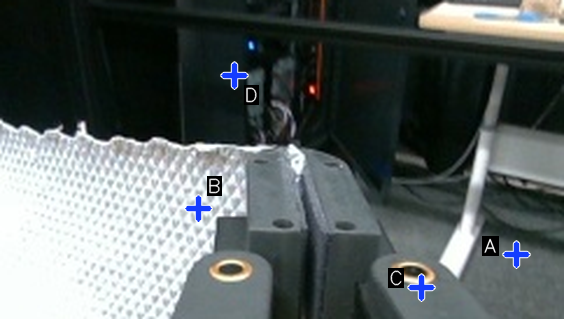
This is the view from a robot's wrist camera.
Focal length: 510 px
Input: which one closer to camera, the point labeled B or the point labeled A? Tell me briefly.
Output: The closer one is the point labeled B.
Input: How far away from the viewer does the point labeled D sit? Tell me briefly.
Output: That's 149.7cm.
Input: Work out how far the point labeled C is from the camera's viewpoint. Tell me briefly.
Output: 6.8cm.
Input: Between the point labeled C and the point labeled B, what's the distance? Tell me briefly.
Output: Close to 7.8cm.
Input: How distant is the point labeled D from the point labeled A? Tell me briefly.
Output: Approximately 99.5cm.
